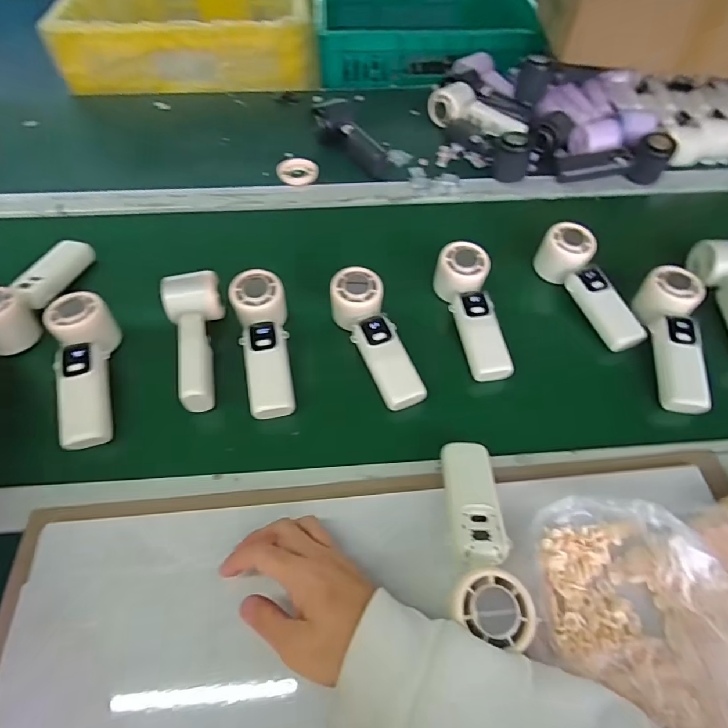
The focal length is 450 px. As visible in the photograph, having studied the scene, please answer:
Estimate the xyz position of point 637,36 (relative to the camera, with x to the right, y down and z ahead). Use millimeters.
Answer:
(436, -523, 718)

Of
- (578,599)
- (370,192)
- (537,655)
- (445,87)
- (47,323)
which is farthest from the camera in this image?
(445,87)

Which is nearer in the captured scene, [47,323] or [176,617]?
[176,617]

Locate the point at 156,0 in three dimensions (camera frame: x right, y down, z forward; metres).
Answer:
(-0.532, -0.930, 1.153)

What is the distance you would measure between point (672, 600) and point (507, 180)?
1.861ft

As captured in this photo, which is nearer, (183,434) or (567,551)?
(567,551)

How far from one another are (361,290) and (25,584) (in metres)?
0.397

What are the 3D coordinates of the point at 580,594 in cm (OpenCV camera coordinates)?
(17.2, 18.3, 35.7)

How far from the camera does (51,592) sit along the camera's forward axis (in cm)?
35.9

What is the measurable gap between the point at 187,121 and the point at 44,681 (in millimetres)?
780

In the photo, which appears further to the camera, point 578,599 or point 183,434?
point 183,434

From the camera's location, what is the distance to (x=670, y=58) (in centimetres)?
74.6

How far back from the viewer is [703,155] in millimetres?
707

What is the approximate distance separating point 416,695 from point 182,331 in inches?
15.04

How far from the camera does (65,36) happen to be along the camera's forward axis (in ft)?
2.546

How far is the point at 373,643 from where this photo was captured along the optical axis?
10.99 inches

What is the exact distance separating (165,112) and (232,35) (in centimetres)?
17.9

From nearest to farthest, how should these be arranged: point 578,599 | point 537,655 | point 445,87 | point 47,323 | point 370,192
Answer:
point 537,655 → point 578,599 → point 47,323 → point 370,192 → point 445,87

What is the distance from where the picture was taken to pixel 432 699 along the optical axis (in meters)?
0.263

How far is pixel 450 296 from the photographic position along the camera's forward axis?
20.66 inches

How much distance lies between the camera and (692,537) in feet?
1.150

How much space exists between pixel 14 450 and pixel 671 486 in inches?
24.05

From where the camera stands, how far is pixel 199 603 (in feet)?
1.185
